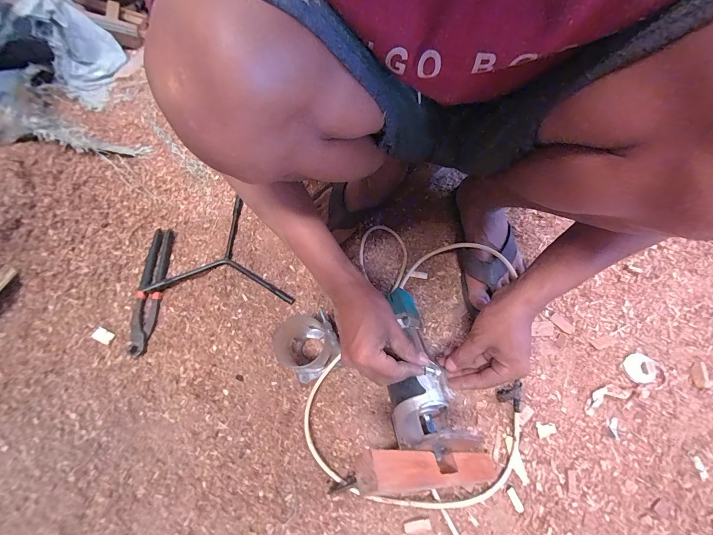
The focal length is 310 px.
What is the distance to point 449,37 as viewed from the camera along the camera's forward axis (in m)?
0.185

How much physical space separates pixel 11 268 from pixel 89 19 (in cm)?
62.5

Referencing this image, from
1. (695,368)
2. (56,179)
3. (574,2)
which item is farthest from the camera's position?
(56,179)

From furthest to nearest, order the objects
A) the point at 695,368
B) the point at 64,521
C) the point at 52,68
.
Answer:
the point at 52,68, the point at 695,368, the point at 64,521

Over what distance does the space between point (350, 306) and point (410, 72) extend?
22.5 centimetres

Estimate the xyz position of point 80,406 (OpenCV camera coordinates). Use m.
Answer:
(-0.419, 0.212, 0.474)

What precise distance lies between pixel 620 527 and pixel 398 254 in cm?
48.5

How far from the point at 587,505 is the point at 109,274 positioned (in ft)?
2.715

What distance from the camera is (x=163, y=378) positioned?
1.643 feet

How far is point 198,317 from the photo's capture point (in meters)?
0.544

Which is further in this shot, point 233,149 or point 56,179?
point 56,179

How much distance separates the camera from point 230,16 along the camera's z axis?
14.7 cm

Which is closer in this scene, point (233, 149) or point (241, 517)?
point (233, 149)

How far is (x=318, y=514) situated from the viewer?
1.421 ft

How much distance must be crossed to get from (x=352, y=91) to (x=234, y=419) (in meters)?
0.480

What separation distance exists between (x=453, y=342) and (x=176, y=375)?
44.9 centimetres

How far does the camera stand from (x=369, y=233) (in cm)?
57.1

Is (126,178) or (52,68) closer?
(126,178)

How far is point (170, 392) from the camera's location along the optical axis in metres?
0.492

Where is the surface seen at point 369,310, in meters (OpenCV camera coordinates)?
(0.013, 0.046, 0.331)

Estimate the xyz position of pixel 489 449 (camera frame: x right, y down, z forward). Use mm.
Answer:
(192, 262, 449)

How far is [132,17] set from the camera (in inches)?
34.11

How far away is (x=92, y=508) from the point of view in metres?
0.424
